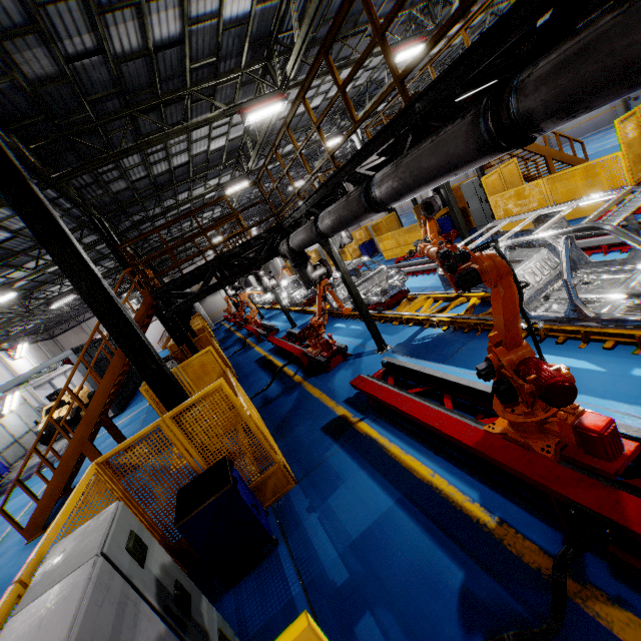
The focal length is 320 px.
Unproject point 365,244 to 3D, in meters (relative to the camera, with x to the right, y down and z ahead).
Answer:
(3.15, -5.34, 22.62)

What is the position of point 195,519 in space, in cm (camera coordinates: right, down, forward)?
(-156, 249, 401)

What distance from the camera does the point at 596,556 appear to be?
106 inches

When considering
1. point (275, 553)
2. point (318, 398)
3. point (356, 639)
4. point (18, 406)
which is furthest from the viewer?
point (18, 406)

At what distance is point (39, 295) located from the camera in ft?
75.1

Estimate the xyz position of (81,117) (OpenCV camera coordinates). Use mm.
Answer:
(-6539, -5552, 8773)

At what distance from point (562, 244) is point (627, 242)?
71 cm

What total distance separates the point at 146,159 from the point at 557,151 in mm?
17081

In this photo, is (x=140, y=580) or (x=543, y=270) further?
(x=543, y=270)

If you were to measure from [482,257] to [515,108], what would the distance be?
129 cm

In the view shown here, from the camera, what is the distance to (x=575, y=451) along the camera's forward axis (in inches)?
124

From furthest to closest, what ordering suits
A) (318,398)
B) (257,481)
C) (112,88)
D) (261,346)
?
1. (261,346)
2. (112,88)
3. (318,398)
4. (257,481)

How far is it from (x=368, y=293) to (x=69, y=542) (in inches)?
354

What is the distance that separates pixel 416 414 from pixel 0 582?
35.1ft

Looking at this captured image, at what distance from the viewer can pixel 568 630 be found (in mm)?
2408

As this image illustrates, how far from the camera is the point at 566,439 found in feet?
10.4

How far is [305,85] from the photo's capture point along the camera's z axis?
5.03 meters

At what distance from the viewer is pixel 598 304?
4.96 m

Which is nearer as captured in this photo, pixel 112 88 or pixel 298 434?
pixel 298 434

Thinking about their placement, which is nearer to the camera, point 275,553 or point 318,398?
point 275,553

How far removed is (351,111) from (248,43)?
7745 mm

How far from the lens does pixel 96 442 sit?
50.4 ft

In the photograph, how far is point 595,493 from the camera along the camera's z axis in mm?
2557
